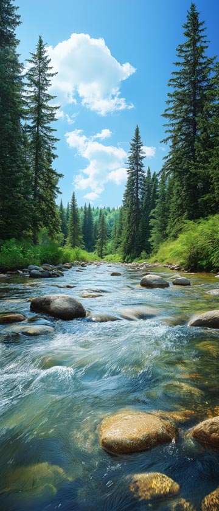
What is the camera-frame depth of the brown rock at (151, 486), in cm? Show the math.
Opposite edges: (128, 489), (179, 485)
True size across the line of sight: about 26.8 cm
Size in pixels = sqrt((179 - 128)^2 + (489 - 485)^2) = 51 px
Focal length: about 250 px
Depth = focal length * true size / size in pixels = 250 * 26.8 / 51 = 131.4 cm
